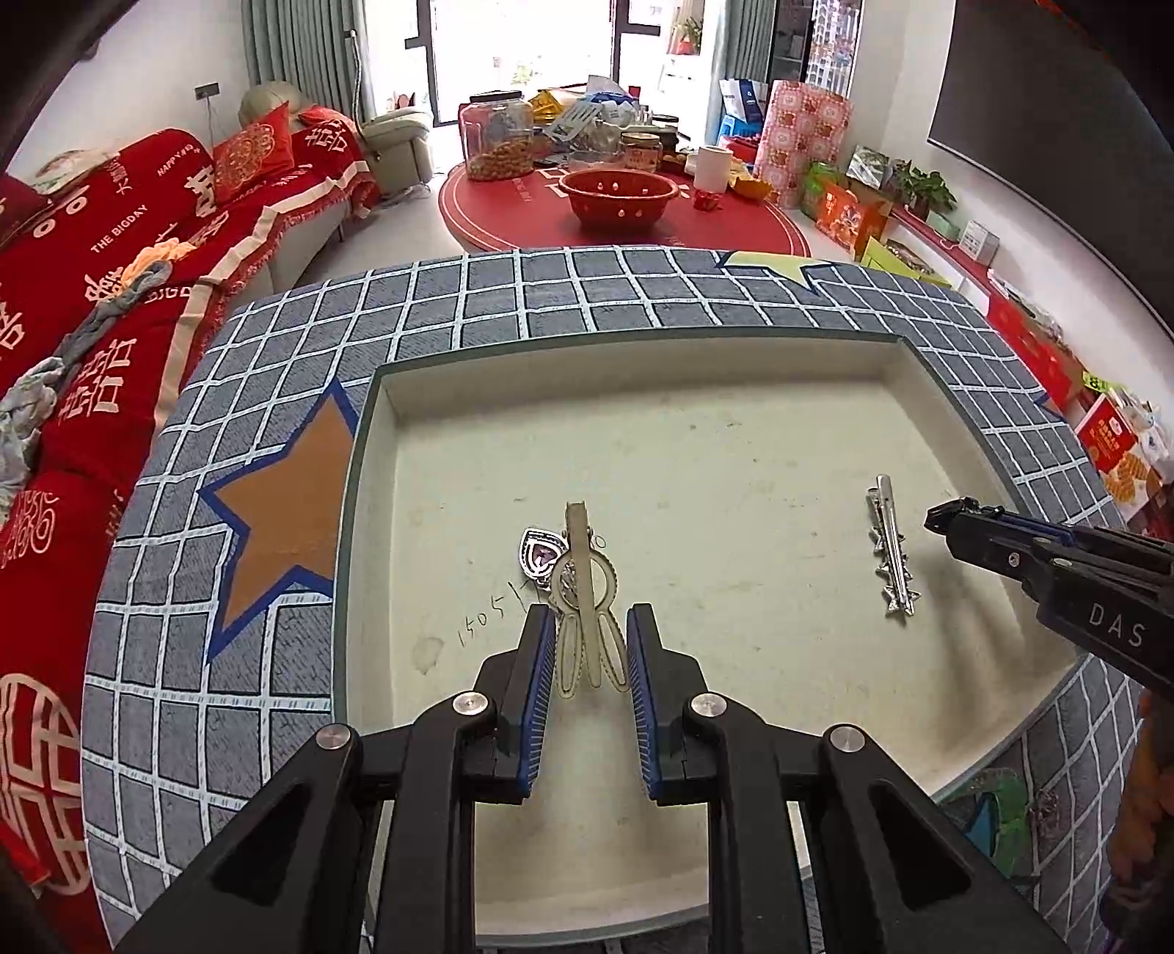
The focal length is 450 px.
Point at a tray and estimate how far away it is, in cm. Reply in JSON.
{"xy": [734, 441], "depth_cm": 19.9}
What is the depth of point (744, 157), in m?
1.88
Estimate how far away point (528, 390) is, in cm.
20.0
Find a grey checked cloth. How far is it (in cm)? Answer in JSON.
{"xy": [478, 294], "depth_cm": 27.7}
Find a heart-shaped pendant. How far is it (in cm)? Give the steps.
Position in the image: (541, 555)
Endpoints: (527, 578), (550, 531)
Size in the image = √((550 - 527)² + (578 - 531)²) = 52 px
Physical size ≈ 1.9 cm
Distance = focal length · physical size / size in the image = 450 · 1.9 / 52 = 16.4 cm
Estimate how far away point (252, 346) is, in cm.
25.3
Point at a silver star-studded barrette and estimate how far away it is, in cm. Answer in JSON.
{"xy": [892, 547], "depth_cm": 16.2}
